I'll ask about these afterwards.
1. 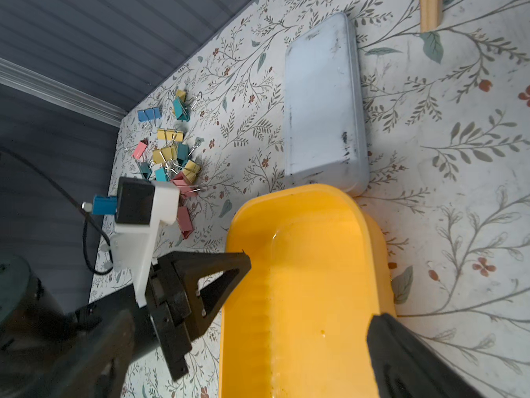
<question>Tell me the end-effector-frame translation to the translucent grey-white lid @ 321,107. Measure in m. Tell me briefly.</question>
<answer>Estimate: 0.073 metres right, 0.021 metres up and 0.229 metres forward.</answer>
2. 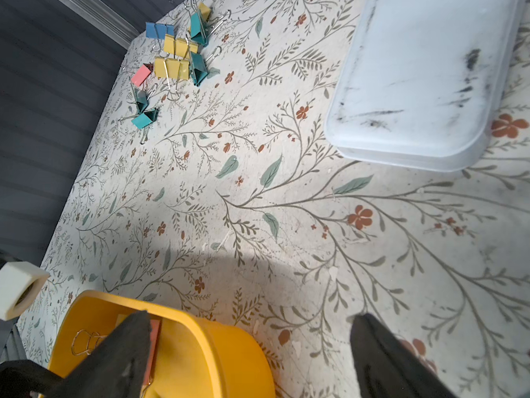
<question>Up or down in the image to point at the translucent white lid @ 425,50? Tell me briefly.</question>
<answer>Up.</answer>
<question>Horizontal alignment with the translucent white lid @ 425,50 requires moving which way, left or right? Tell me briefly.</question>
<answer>The answer is right.</answer>
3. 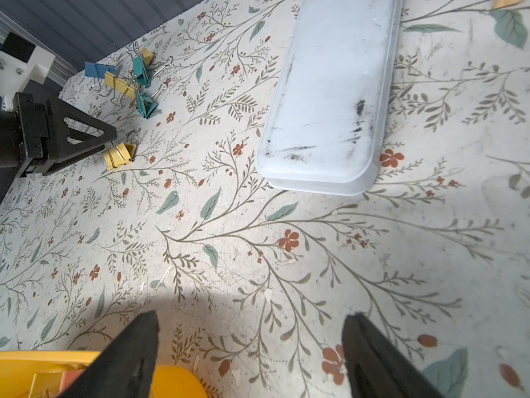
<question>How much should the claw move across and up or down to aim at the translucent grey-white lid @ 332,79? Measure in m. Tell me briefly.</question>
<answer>Translate 0.058 metres right and 0.059 metres up.</answer>
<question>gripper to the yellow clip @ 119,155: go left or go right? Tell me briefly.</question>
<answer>Easy: left.</answer>
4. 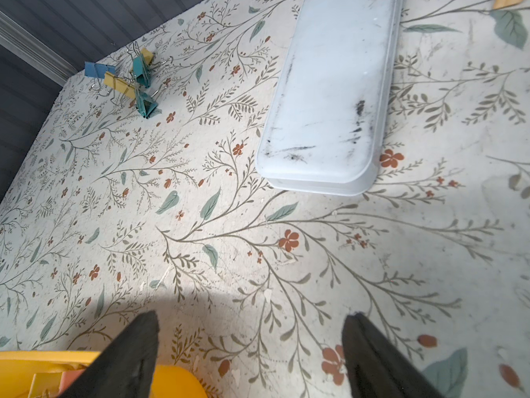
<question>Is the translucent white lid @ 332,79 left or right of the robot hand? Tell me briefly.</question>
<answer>It's right for the translucent white lid @ 332,79.</answer>
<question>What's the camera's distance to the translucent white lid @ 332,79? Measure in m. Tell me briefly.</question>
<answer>It's about 0.200 metres away.</answer>
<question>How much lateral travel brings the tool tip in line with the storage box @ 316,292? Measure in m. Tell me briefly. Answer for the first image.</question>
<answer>Roughly 0.064 metres right for the storage box @ 316,292.</answer>
